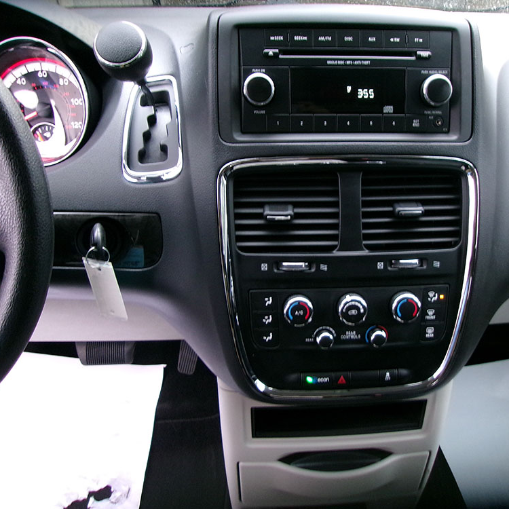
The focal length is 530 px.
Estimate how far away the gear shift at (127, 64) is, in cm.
43.2
